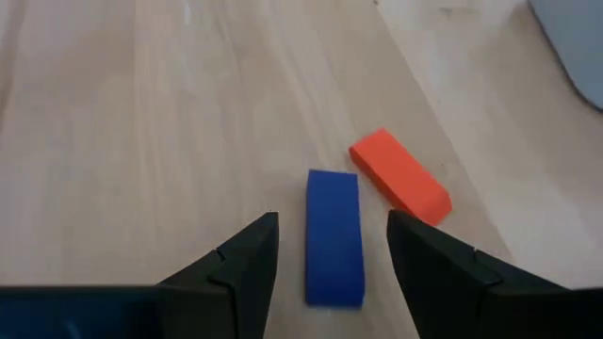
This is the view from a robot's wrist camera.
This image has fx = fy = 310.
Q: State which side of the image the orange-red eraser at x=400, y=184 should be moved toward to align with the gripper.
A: left
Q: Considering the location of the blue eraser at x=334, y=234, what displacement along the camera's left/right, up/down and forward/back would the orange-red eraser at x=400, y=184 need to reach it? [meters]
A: left: 0.028 / down: 0.018 / back: 0.014
